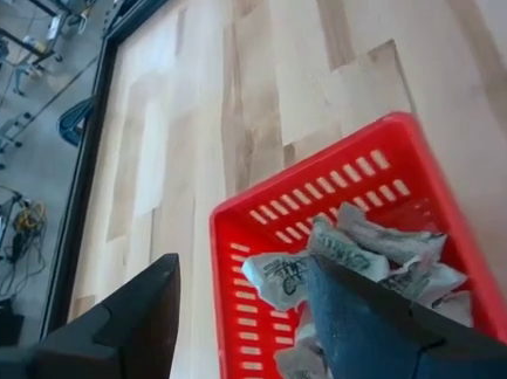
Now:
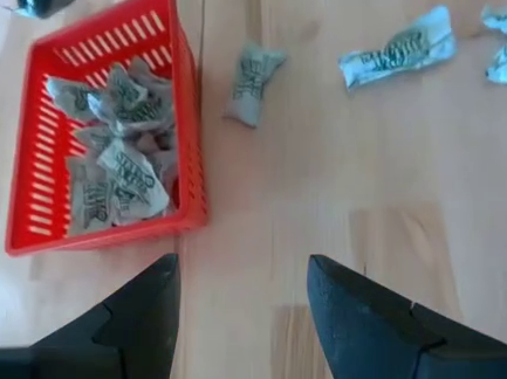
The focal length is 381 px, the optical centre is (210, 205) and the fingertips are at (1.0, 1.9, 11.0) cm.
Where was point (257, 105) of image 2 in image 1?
out of view
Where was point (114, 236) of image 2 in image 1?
out of view
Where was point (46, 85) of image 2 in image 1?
[240, 266]
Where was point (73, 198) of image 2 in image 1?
out of view
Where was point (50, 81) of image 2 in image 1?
[248, 264]
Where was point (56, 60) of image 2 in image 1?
[243, 223]
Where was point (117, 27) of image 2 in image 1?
[323, 176]
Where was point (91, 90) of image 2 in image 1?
[295, 260]
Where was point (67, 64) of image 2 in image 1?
[254, 224]
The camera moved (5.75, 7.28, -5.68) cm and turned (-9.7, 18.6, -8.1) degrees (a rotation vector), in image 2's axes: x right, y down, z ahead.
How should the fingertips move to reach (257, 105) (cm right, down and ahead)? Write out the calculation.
In image 1: out of view, so can't triangulate
Depth ≈ 23.7 cm
Right of the camera = (x - centre x) * depth / focal length = (257 - 210) * 23.7 / 381 = 2.9 cm
Down from the camera = (y - centre y) * depth / focal length = (105 - 205) * 23.7 / 381 = -6.2 cm
From the fingertips = (right, down, depth) - fingertips = (2.9, -6.2, 23.7) - (1.0, 1.9, 11.0) = (1.9, -8.1, 12.7) cm
Between the fingers? no
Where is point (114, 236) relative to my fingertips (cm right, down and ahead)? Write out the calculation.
In image 1: out of view, so can't triangulate
Depth ≈ 19.1 cm
Right of the camera = (x - centre x) * depth / focal length = (114 - 210) * 19.1 / 381 = -4.8 cm
Down from the camera = (y - centre y) * depth / focal length = (236 - 205) * 19.1 / 381 = 1.6 cm
From the fingertips = (right, down, depth) - fingertips = (-4.8, 1.6, 19.1) - (1.0, 1.9, 11.0) = (-5.8, -0.3, 8.1) cm
Between the fingers? no
